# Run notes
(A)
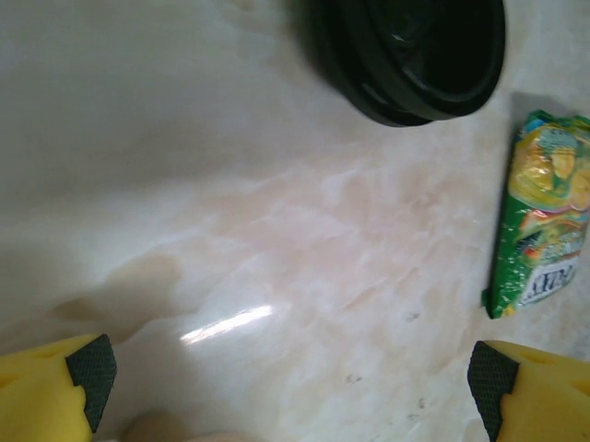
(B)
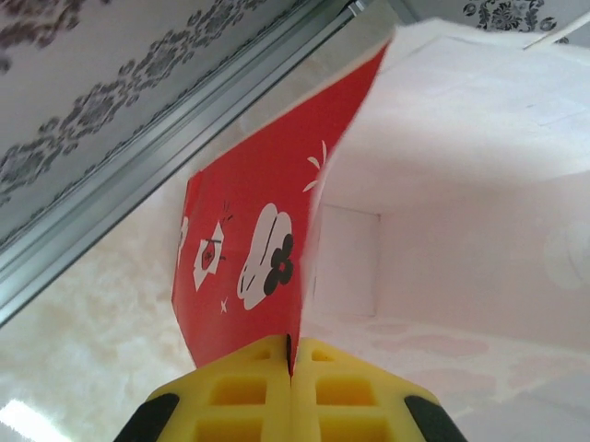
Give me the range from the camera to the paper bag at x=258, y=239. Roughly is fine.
0.13 m
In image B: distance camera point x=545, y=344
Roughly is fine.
0.23 m
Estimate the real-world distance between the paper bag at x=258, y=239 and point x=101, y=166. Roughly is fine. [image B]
0.27 m
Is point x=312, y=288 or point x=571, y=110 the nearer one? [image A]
Point x=312, y=288
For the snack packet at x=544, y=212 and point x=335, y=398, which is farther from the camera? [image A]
The snack packet at x=544, y=212
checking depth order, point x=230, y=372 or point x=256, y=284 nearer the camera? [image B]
Point x=230, y=372
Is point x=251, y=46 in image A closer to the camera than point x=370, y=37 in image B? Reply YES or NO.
YES
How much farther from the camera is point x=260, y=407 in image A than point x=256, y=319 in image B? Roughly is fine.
0.04 m
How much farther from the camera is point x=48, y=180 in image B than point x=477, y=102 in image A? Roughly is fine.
0.14 m
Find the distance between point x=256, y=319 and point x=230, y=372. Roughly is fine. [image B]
0.05 m
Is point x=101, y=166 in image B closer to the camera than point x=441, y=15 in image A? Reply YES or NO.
NO
